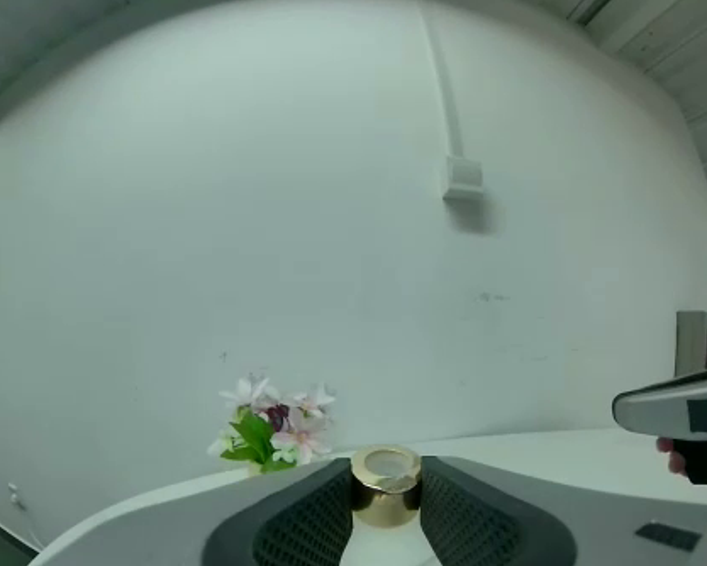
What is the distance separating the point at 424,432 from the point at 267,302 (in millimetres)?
413

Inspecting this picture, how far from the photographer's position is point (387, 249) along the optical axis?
0.511m

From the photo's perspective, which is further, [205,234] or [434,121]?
[434,121]

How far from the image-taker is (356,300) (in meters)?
0.491

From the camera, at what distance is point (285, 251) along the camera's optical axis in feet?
1.645

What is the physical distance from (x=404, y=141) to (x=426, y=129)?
69mm

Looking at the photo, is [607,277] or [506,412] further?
[607,277]

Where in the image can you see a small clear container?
[385, 553]

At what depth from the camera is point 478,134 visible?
0.570 m

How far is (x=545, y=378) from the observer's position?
0.478 m

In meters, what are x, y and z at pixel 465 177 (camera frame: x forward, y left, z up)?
(0.503, -0.227, 0.229)

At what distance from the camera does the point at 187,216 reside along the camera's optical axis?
0.507 metres

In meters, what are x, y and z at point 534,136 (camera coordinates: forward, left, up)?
(0.585, -0.482, 0.431)

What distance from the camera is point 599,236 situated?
550 millimetres

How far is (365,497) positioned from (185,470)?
0.591 meters

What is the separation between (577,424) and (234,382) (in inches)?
33.17

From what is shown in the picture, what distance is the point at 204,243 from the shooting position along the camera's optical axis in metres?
0.498

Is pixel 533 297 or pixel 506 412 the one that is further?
pixel 533 297
